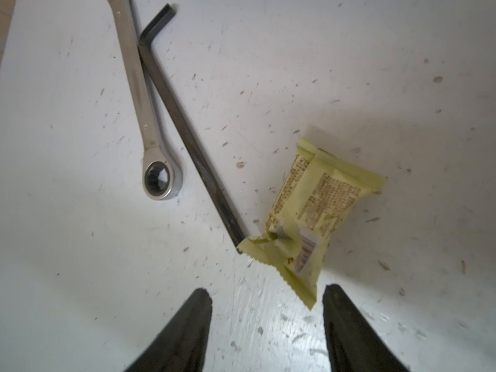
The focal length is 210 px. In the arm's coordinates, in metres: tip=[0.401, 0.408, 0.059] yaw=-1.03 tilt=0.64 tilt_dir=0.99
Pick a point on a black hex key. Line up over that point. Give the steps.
Black hex key: at (186, 135)
Where the gripper would land: (283, 272)
Error right in the picture: about -0.077 m
Error up in the picture: about 0.091 m
Picture right, in the arm's axes = (cos(yaw), sin(yaw)) = (cos(-1.03), sin(-1.03)) = (0.515, -0.857)
Picture up, in the arm's axes = (-sin(yaw), cos(yaw)) = (0.857, 0.515)
Move = error right * picture right + error up * picture up = -0.077 * (0.515, -0.857) + 0.091 * (0.857, 0.515) = (0.038, 0.113) m
Target = tip + move = (0.401, 0.408) + (0.038, 0.113) = (0.439, 0.521) m
Distance to move = sqrt(0.038^2 + 0.113^2) = 0.119 m
Lined up before moving (within 0.02 m)? 0.119 >= 0.02, so no
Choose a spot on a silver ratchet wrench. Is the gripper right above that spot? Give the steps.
Silver ratchet wrench: at (140, 97)
Where the gripper would land: (283, 272)
Error right in the picture: about -0.125 m
Error up in the picture: about 0.126 m
Picture right, in the arm's axes = (cos(yaw), sin(yaw)) = (cos(-1.03), sin(-1.03)) = (0.515, -0.857)
Picture up, in the arm's axes = (-sin(yaw), cos(yaw)) = (0.857, 0.515)
Move = error right * picture right + error up * picture up = -0.125 * (0.515, -0.857) + 0.126 * (0.857, 0.515) = (0.044, 0.172) m
Target = tip + move = (0.401, 0.408) + (0.044, 0.172) = (0.445, 0.580) m
Distance to move = sqrt(0.044^2 + 0.172^2) = 0.178 m
Lined up (within 0.02 m)? 0.178 >= 0.02, so no
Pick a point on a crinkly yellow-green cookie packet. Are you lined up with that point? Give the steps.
Crinkly yellow-green cookie packet: at (315, 200)
Where the gripper would land: (283, 272)
Error right in the picture: about 0.022 m
Error up in the picture: about 0.044 m
Picture right, in the arm's axes = (cos(yaw), sin(yaw)) = (cos(-1.03), sin(-1.03)) = (0.515, -0.857)
Picture up, in the arm's axes = (-sin(yaw), cos(yaw)) = (0.857, 0.515)
Move = error right * picture right + error up * picture up = 0.022 * (0.515, -0.857) + 0.044 * (0.857, 0.515) = (0.049, 0.004) m
Target = tip + move = (0.401, 0.408) + (0.049, 0.004) = (0.450, 0.412) m
Distance to move = sqrt(0.049^2 + 0.004^2) = 0.049 m
Lined up (within 0.02 m)? 0.049 >= 0.02, so no
